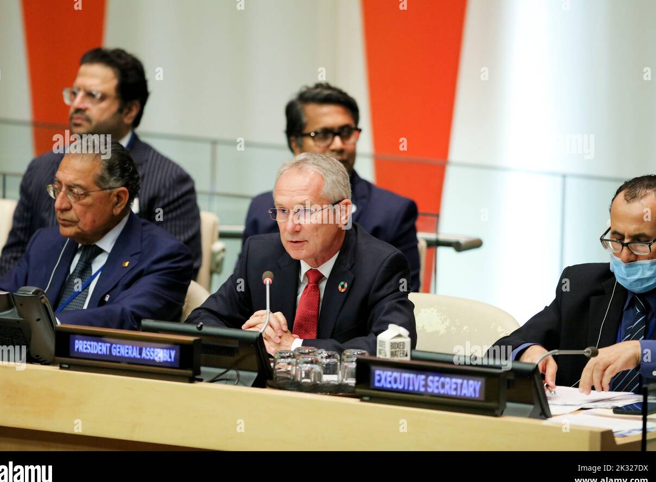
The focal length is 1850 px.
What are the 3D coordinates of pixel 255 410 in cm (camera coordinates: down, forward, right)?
(34, 375, -15)

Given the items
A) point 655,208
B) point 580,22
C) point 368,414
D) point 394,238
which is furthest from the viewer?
point 580,22

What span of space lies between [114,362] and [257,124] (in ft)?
29.1

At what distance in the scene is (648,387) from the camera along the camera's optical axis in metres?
3.35

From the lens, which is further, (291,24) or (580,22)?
(291,24)

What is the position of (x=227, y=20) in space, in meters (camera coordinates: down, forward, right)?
(-1.51, 12.65, -0.68)

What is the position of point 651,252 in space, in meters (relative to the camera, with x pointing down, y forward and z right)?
(0.03, 4.69, 0.82)

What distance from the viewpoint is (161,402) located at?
153 inches

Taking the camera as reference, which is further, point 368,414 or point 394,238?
point 394,238

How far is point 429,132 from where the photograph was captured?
11931 millimetres

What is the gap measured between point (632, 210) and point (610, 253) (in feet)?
0.87

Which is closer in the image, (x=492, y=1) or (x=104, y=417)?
(x=104, y=417)

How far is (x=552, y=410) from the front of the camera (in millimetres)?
3824

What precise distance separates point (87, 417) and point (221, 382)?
0.99 feet

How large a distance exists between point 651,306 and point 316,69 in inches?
322

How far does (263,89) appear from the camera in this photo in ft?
41.9

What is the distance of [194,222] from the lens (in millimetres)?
7217

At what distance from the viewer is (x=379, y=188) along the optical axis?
7.26 meters

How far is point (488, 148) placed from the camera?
11573mm

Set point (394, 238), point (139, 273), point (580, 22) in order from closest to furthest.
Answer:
point (139, 273) < point (394, 238) < point (580, 22)

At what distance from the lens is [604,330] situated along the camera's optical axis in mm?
4893

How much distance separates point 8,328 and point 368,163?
569 cm

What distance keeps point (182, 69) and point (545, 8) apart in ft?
9.06
